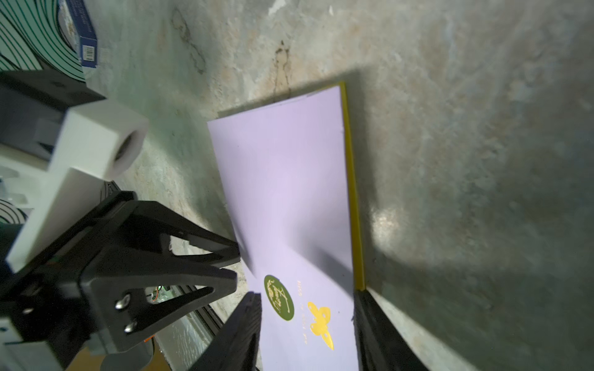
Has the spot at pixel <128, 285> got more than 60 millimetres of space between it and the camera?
yes
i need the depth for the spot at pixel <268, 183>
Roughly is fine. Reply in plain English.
The spot at pixel <268, 183> lies at roughly 124 millimetres from the camera.
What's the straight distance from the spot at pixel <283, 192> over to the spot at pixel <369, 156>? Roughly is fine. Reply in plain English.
The spot at pixel <283, 192> and the spot at pixel <369, 156> are 53 millimetres apart.
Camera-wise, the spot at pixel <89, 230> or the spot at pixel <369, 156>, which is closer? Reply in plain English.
Between the spot at pixel <89, 230> and the spot at pixel <369, 156>, the lens is nearest to the spot at pixel <369, 156>.
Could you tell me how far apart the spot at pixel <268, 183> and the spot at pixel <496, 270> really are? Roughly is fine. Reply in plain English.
Measured in 3D, the distance from the spot at pixel <268, 183> to the spot at pixel <496, 270> is 104 millimetres.
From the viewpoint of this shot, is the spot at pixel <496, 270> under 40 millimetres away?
no
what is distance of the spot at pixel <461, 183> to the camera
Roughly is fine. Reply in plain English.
The picture puts the spot at pixel <461, 183> at a depth of 68 millimetres.
